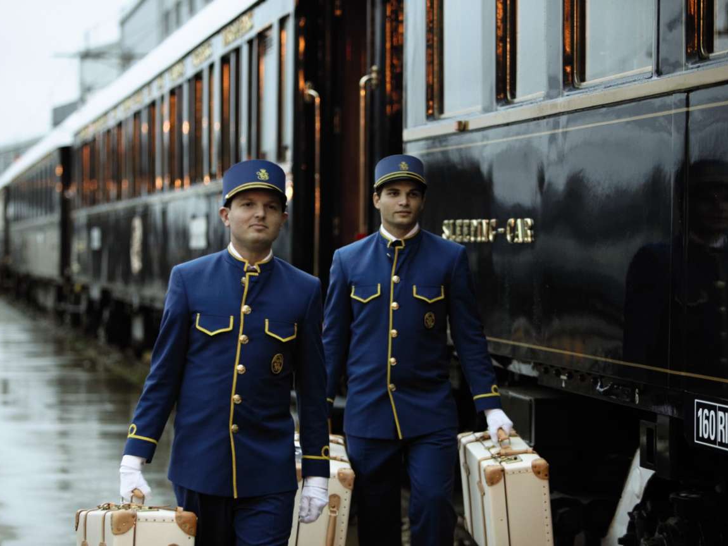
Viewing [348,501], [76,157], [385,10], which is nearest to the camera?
[348,501]

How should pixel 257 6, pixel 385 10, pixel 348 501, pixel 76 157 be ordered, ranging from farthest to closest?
pixel 76 157, pixel 257 6, pixel 385 10, pixel 348 501

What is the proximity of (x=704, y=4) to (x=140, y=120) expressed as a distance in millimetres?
11182

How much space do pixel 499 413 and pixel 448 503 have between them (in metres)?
0.38

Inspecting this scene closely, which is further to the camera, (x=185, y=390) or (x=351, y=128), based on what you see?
(x=351, y=128)

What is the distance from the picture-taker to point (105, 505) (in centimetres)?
386

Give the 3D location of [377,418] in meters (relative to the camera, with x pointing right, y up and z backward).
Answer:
(0.05, -0.54, -4.90)

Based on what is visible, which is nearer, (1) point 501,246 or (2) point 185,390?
(2) point 185,390

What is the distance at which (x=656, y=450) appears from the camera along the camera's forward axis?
4.74 meters

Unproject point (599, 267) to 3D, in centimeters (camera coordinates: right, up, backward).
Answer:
(89, 2, -502)

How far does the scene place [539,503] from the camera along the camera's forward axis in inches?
186

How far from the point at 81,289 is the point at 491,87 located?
53.0 ft

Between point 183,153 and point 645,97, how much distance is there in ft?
26.6

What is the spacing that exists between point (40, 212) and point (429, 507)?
2452 cm

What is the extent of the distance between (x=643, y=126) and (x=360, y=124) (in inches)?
137

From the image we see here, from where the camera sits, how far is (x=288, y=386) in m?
4.05

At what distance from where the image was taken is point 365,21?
337 inches

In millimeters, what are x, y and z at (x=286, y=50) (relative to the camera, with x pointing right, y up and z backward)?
(-512, 1479, -8813)

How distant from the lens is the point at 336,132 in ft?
28.4

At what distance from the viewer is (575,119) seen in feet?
17.1

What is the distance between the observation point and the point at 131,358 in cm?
1702

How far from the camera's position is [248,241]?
3912 millimetres

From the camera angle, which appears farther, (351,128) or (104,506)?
(351,128)
